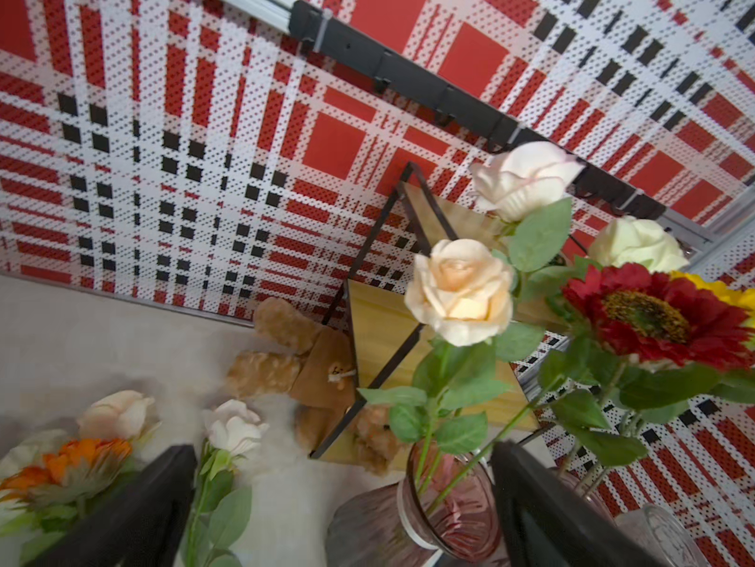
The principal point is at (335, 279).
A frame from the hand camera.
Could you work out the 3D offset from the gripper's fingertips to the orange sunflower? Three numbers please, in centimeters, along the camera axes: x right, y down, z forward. (-24.5, 11.7, 20.2)
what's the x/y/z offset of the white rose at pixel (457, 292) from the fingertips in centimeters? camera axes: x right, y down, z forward (6.9, -4.4, 9.5)
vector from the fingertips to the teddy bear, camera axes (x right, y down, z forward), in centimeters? (-4.2, 8.2, 37.9)
